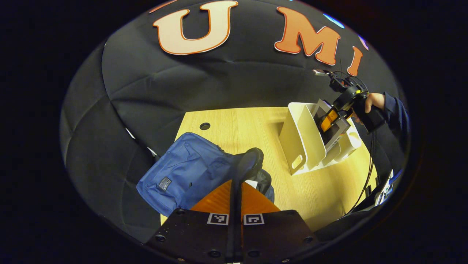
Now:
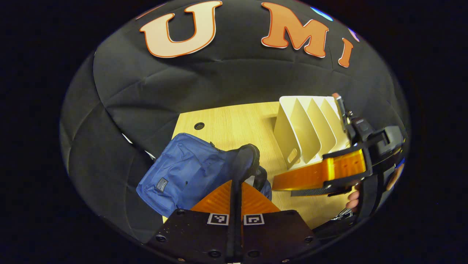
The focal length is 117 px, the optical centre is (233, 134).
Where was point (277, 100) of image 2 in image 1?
[285, 106]
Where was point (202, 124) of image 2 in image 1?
[207, 125]
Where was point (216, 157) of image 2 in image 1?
[223, 160]
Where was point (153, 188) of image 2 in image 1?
[155, 187]
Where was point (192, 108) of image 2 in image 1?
[199, 107]
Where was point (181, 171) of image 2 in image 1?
[186, 171]
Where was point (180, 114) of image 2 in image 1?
[186, 113]
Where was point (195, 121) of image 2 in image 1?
[201, 121]
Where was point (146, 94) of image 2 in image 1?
[153, 90]
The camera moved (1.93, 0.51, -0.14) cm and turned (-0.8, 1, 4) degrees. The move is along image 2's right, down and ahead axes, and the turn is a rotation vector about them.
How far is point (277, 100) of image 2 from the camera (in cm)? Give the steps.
Match in image 1: (285, 106)
Lens distortion: too large to triangulate
Depth ≈ 66.6 cm
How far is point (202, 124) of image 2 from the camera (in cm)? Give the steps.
Match in image 1: (207, 125)
Lens distortion: small
Without the rotation = (207, 125) rotated by (0.8, -1, -4) degrees = (204, 125)
Shift in x = 204 − 202 = 2 px, too small to triangulate
Depth ≈ 62.1 cm
